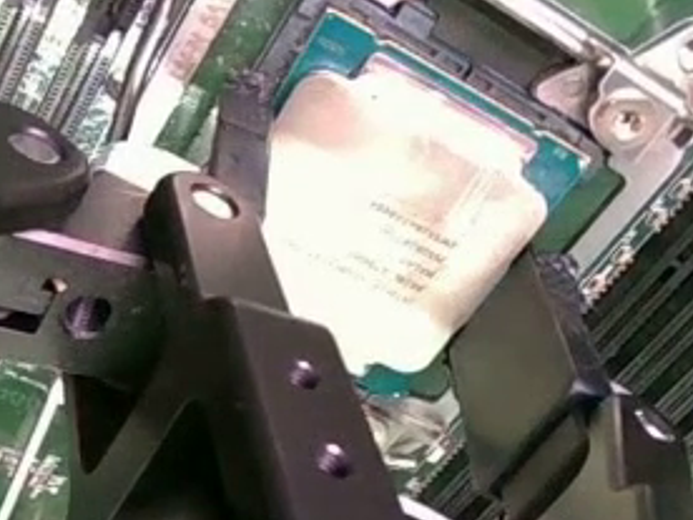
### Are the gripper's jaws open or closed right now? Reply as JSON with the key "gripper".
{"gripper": "open"}

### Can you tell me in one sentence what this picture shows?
Dark gripper fingers reach in around a shiny metal-topped computer chip with a teal edge, with green circuit boards around it.

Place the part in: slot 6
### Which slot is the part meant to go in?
Slot 6

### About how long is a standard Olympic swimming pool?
An Olympic swimming pool is 50 metres long.

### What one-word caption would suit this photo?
Electronics

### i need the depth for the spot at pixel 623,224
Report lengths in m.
0.160 meters.

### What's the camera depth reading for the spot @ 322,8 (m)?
0.136 meters.

